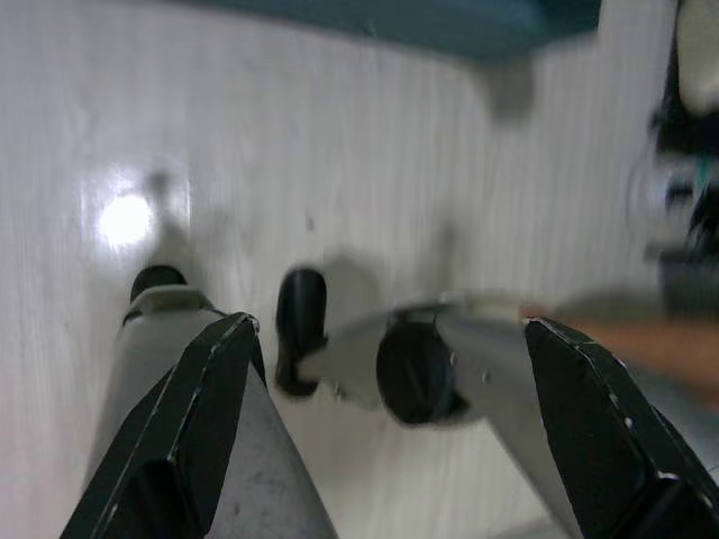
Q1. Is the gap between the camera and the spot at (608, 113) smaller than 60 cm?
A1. no

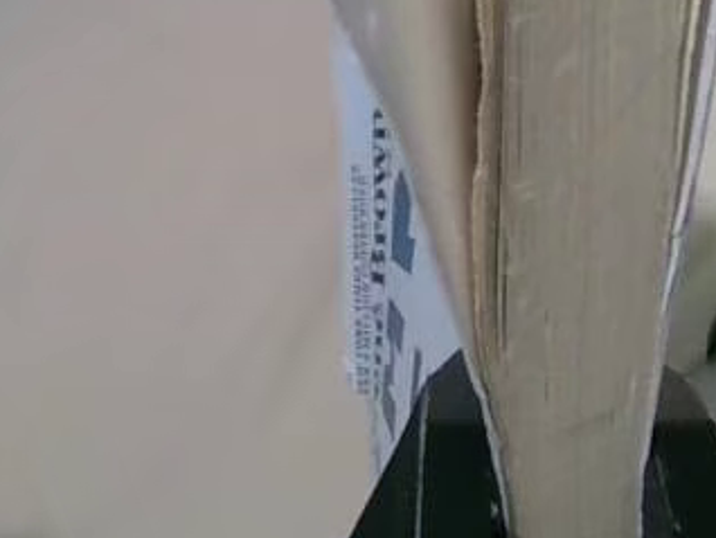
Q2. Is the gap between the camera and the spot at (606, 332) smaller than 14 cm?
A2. yes

